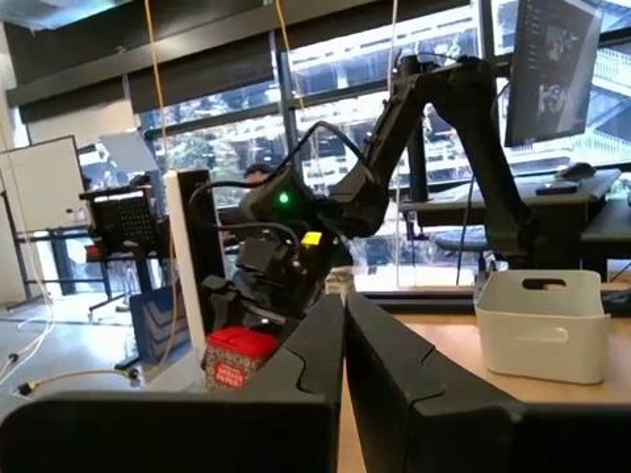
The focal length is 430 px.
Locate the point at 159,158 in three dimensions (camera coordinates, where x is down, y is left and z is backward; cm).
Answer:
(-71.8, 143.6, -383.9)

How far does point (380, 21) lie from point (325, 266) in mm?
3193

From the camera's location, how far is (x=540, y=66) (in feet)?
3.566

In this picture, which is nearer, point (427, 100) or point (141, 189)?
point (427, 100)

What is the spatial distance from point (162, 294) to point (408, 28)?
266.2cm

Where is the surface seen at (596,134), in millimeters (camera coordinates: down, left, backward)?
(-707, -1946, -3055)

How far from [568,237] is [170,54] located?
3663 millimetres

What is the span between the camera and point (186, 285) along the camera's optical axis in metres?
1.506

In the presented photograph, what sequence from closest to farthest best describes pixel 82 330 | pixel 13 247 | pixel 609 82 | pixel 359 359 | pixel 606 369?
1. pixel 359 359
2. pixel 606 369
3. pixel 609 82
4. pixel 82 330
5. pixel 13 247

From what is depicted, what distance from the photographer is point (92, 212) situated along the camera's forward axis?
2.576 meters

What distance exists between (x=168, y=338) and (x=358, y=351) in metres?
3.140

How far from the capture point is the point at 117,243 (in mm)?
2552

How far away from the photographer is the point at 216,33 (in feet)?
11.594

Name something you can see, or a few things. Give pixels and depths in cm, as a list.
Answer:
- block (241, 355): 39.8 cm

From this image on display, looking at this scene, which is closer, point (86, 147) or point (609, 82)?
point (609, 82)

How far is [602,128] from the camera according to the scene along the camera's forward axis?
3039mm

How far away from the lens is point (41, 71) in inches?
165.75

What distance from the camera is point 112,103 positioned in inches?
157.15
